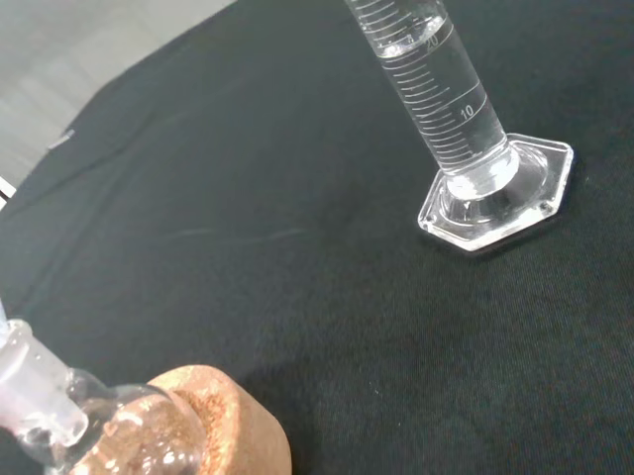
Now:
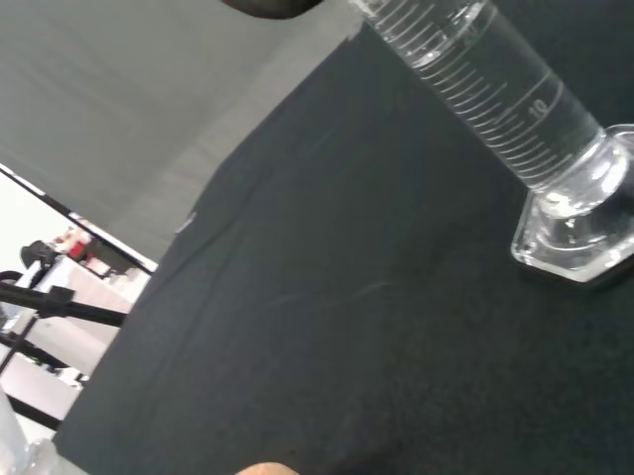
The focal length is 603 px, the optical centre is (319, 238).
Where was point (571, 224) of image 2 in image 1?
[467, 205]
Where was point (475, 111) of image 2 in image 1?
[420, 104]
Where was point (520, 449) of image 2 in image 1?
[409, 367]
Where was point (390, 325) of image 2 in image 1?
[302, 266]
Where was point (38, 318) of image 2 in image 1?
out of view
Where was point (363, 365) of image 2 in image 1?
[273, 297]
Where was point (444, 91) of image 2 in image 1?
[400, 82]
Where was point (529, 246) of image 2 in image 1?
[431, 218]
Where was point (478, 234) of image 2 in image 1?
[387, 202]
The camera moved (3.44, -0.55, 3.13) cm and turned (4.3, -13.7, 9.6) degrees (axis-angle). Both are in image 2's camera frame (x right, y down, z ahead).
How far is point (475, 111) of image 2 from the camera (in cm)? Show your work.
Same point in image 1: (420, 104)
Lens distortion: small
Corrected for the turn = (420, 104) rotated by (-4.3, 13.7, -9.6) degrees = (552, 115)
Parallax in x = 552 − 475 = 77 px
Pixels from centre = 552 − 319 = 233 px
Depth = (focal length × move right − pixels from centre × move ahead) / parallax = (603 × 3.44 − 233 × 3.13) / 77 = (2074.32 − 729.29) / 77 = 1345.03 / 77 = 17.5 cm
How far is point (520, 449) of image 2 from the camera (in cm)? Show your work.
Same point in image 1: (409, 367)
Lens distortion: small
Corrected for the turn = (409, 367) rotated by (-4.3, 13.7, -9.6) degrees = (595, 395)
Parallax in x = 595 − 520 = 75 px
Pixels from centre = 595 − 319 = 276 px
Depth = (focal length × move right − pixels from centre × move ahead) / parallax = (603 × 3.44 − 276 × 3.13) / 75 = (2074.32 − 863.88) / 75 = 1210.44 / 75 = 16.1 cm
